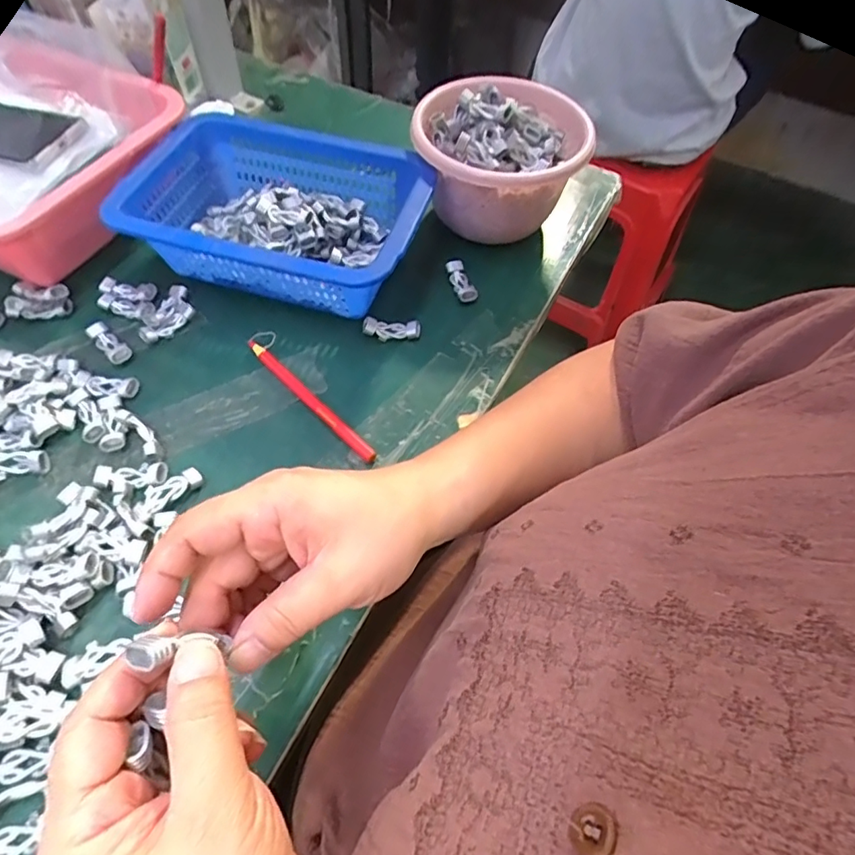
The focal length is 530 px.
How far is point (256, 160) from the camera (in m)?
0.393
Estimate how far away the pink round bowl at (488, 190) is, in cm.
46.3
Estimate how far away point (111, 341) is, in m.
0.405
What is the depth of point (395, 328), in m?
0.418
